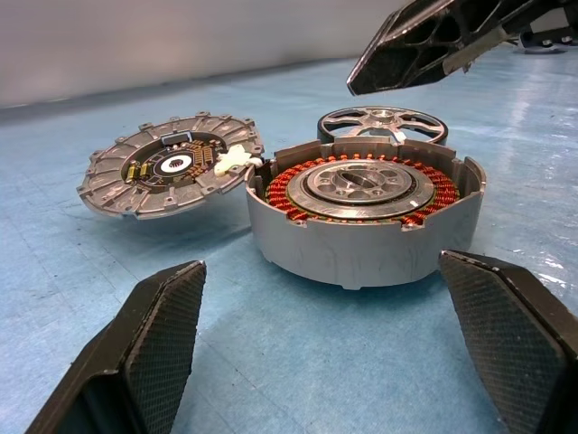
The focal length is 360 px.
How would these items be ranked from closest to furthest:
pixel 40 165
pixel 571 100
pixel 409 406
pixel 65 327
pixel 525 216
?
pixel 409 406
pixel 65 327
pixel 525 216
pixel 40 165
pixel 571 100

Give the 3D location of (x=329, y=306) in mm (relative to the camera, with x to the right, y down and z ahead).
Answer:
(14, 31, 125)

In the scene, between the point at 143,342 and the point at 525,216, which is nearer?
the point at 143,342

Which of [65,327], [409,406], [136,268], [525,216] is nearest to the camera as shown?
[409,406]

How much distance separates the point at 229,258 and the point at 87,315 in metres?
0.057

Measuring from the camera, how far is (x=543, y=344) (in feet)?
0.203

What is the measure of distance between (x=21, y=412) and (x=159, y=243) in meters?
0.084

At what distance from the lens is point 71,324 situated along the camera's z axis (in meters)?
0.122

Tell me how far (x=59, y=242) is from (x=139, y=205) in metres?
0.054

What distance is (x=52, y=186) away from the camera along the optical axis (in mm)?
229

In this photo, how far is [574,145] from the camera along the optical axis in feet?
0.839

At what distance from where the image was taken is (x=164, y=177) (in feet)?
0.579

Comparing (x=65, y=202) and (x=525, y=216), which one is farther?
(x=65, y=202)

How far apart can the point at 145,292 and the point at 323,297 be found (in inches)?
2.70

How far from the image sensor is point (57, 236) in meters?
0.174

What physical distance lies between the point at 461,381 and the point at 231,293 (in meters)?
0.079

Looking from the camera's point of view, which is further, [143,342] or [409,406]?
[409,406]

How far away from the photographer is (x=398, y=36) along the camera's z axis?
0.104m

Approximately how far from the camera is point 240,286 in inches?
5.34

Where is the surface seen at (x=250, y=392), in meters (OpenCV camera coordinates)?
(-0.010, 0.048, 0.097)

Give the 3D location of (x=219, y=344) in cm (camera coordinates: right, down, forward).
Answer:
(-2.2, 4.0, 11.1)

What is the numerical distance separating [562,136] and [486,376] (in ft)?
0.895

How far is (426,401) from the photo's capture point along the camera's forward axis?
9.4cm
